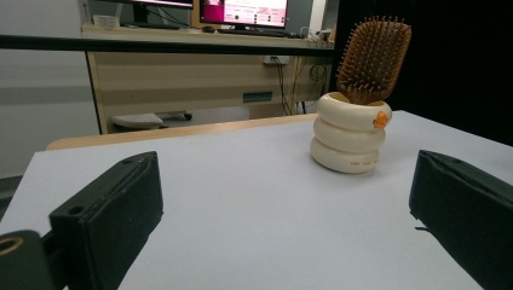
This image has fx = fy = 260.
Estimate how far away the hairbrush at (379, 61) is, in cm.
36.9
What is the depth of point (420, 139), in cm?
52.5
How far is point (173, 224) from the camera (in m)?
0.256
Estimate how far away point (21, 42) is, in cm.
82.1
